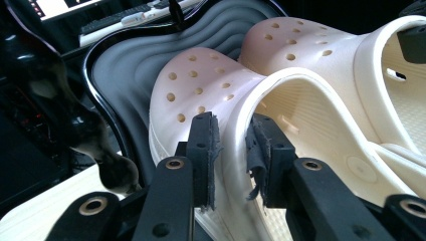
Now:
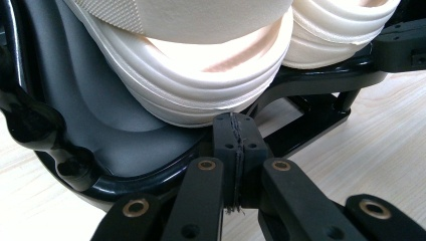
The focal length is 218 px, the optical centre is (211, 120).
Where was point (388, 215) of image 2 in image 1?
on the gripper
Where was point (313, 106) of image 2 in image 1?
hidden
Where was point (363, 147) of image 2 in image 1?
hidden
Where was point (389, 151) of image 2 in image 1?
out of view
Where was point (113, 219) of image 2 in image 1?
on the gripper
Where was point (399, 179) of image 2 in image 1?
out of view
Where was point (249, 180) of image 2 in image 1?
on the gripper
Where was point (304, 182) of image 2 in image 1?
on the gripper
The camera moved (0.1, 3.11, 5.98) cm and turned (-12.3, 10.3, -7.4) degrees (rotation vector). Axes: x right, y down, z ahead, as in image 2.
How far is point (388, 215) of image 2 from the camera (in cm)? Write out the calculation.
Match in image 1: it moves with the camera, so can't triangulate
Estimated depth ≈ 5.1 cm
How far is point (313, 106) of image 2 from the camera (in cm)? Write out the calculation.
Match in image 1: hidden, so can't triangulate
Estimated depth ≈ 25.7 cm
